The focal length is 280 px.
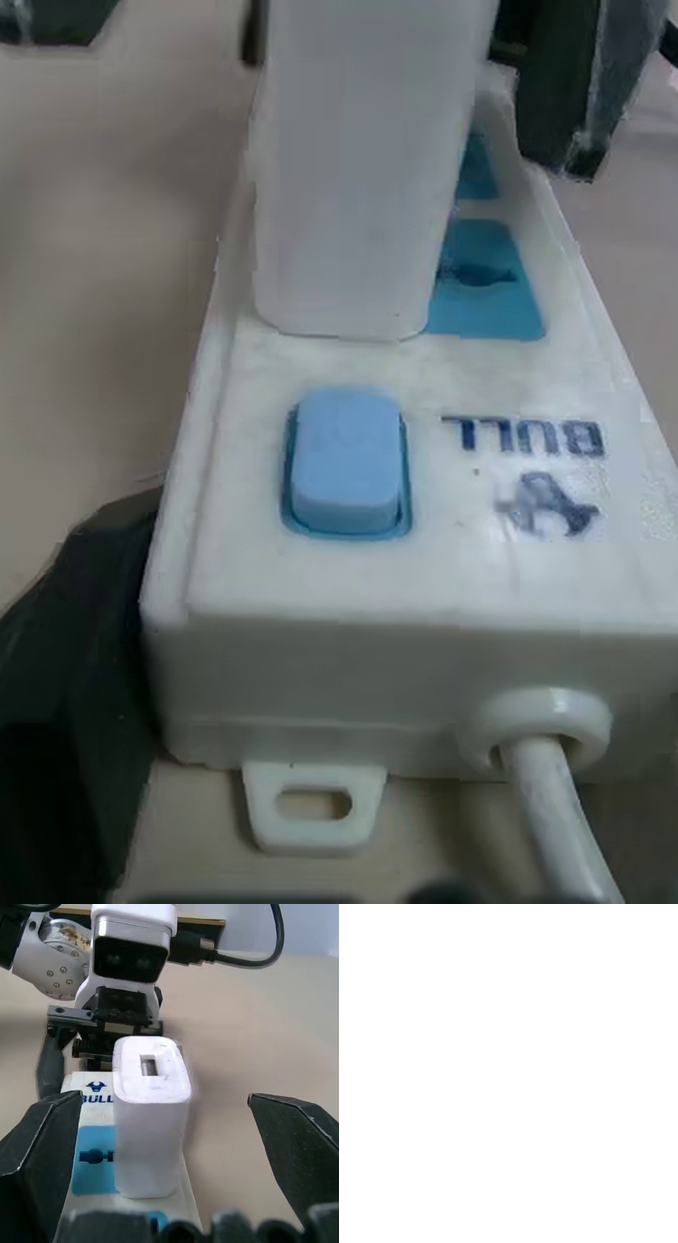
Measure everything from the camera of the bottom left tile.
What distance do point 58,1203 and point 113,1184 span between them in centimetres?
3.7

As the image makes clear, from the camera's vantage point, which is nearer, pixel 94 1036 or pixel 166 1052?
pixel 166 1052

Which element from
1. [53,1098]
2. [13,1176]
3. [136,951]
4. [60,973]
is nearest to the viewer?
[13,1176]

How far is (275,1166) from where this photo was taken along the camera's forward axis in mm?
89

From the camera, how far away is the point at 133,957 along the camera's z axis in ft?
0.528

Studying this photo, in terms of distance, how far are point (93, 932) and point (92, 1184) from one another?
129 mm

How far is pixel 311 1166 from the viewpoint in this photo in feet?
0.237

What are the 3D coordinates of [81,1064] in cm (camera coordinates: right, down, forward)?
(-6.6, -0.7, 20.2)

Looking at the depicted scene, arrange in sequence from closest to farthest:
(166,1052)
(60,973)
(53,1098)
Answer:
(53,1098) → (166,1052) → (60,973)

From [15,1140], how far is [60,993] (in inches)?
8.05

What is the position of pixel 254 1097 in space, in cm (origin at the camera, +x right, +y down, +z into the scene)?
(3.2, 0.9, 10.8)

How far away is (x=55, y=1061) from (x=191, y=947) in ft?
0.422

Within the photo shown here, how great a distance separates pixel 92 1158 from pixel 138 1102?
0.048 metres

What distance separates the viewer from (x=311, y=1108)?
7.9 cm

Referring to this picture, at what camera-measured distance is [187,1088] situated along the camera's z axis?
9.8 centimetres

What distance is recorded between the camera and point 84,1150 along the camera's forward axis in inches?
4.65

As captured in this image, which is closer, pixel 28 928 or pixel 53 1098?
pixel 53 1098

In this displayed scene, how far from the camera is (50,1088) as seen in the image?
15.3 cm

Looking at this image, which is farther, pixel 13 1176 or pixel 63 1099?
pixel 63 1099

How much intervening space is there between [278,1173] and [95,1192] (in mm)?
67

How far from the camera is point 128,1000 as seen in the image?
0.601 ft

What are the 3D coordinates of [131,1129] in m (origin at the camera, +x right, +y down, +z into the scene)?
(-0.013, 0.019, 0.093)

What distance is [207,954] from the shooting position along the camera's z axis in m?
0.208
